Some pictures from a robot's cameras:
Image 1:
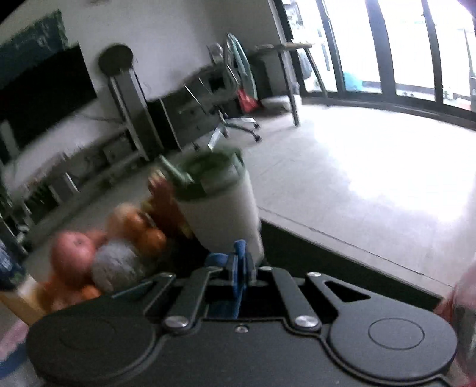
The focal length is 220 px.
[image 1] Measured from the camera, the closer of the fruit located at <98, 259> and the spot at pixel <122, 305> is the spot at pixel <122, 305>.
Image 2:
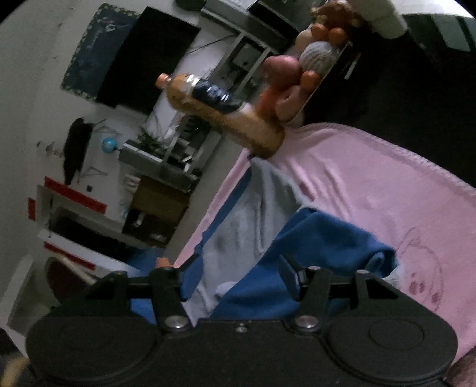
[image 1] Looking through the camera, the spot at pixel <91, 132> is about 1.693m away.
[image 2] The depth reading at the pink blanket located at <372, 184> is 0.230m.
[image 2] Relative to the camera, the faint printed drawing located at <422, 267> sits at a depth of 0.144m.
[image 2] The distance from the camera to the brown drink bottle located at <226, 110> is 0.394m.
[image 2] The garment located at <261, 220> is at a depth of 0.390m.
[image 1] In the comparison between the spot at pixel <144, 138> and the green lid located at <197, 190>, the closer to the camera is the green lid located at <197, 190>.
